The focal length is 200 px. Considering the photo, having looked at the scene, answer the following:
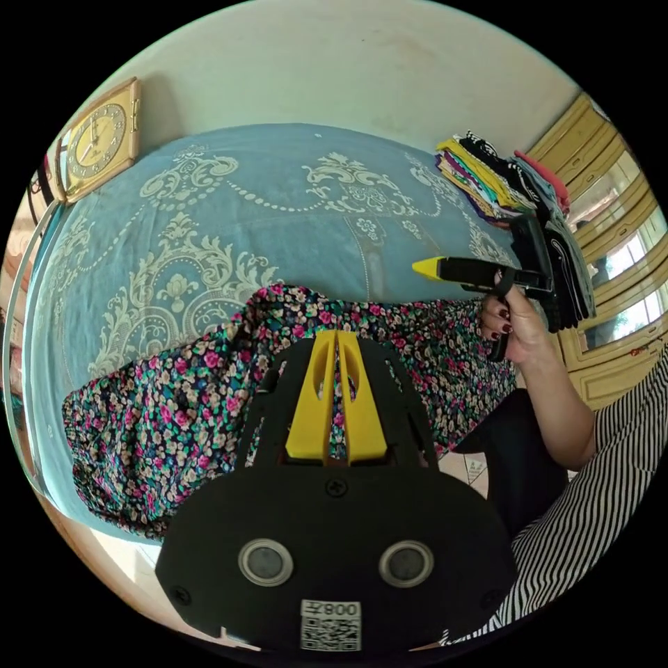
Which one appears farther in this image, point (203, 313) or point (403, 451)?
point (203, 313)

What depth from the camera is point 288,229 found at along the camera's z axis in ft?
1.082

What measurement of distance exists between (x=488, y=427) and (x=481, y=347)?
8.23 inches

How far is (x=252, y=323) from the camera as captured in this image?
9.57 inches

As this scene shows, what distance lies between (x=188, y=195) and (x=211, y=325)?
350mm

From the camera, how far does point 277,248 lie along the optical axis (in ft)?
1.026

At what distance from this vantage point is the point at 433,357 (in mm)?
304

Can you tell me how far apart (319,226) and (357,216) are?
101mm

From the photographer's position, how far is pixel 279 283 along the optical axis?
29.7cm

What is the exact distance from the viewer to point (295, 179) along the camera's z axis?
378 mm

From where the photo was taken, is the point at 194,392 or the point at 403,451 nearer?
the point at 403,451

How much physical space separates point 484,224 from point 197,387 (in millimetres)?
1056

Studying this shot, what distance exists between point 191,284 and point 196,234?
0.114 meters

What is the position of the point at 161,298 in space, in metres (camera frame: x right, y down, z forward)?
(-0.280, -0.069, 0.236)

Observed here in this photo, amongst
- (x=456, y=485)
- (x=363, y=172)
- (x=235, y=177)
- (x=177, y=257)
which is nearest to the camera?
(x=456, y=485)

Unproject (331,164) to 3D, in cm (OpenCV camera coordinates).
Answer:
(-1.3, -50.9, 43.1)

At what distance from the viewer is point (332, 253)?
33.9cm

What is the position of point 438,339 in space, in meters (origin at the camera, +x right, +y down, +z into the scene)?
(0.178, -0.002, 0.315)

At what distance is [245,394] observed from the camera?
221 millimetres

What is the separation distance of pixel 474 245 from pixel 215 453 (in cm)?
81.9

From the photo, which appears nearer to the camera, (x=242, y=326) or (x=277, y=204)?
(x=242, y=326)

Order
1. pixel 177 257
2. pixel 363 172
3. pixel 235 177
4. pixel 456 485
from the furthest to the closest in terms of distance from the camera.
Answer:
pixel 363 172 → pixel 235 177 → pixel 177 257 → pixel 456 485

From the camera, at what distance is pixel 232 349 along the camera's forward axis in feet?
0.733
